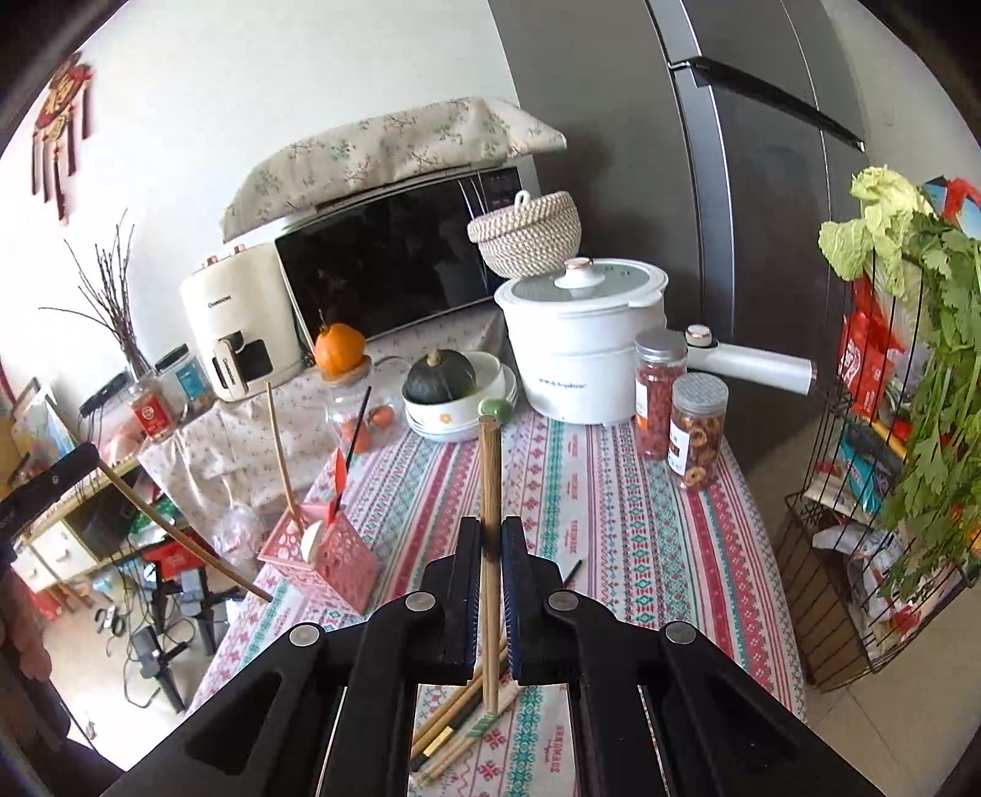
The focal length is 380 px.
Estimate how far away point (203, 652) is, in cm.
59.3
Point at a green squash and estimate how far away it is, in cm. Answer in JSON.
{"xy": [441, 377], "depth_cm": 50.8}
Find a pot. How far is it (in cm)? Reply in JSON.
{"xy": [574, 325], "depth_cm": 40.5}
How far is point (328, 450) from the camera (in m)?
0.74
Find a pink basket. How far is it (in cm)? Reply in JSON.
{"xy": [342, 574], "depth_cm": 32.2}
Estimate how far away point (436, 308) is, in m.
0.67
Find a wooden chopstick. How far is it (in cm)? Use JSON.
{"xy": [488, 427], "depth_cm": 13.3}
